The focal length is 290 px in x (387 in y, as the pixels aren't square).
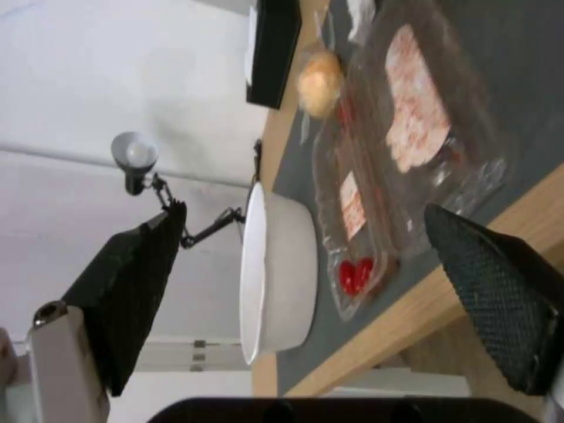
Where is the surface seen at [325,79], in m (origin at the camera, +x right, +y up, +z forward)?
(0.064, 0.143, 0.410)

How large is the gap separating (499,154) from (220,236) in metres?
1.144

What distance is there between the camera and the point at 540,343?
2.66 inches

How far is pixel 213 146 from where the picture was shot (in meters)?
1.061

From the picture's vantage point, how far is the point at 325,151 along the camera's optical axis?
1.410ft

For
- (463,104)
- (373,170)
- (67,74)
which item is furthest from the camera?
(67,74)

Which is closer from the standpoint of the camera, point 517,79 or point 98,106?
point 517,79

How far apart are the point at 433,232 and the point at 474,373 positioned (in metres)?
1.262

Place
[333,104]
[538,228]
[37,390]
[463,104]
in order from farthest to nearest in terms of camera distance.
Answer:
[333,104] → [463,104] → [538,228] → [37,390]

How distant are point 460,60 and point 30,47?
40.38 inches

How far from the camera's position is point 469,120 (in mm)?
207

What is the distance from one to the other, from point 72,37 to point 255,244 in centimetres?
66.5

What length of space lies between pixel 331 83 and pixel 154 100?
0.701 m

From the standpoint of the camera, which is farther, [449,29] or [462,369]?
[462,369]

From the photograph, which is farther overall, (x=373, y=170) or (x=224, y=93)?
(x=224, y=93)

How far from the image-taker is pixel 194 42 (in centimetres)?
79.0

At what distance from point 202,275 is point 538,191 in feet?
3.825

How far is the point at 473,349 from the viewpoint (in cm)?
107.8

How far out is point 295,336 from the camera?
1.480ft

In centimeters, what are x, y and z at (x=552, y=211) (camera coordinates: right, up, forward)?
(14.9, 0.0, 15.4)

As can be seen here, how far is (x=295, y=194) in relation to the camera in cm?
59.6

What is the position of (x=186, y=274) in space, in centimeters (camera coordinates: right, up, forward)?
(-38.9, -19.4, 118.3)

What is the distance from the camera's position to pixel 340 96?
1.248 feet
